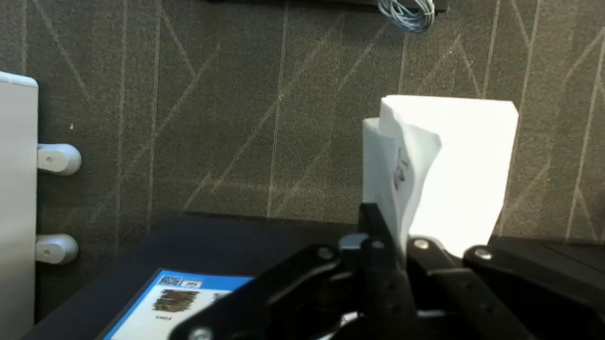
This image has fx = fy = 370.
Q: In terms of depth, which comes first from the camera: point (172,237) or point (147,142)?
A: point (172,237)
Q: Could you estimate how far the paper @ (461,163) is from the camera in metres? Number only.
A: 0.126
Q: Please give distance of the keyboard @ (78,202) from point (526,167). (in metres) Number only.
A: can't see any keyboard
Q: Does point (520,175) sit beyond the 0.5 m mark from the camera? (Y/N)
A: Y
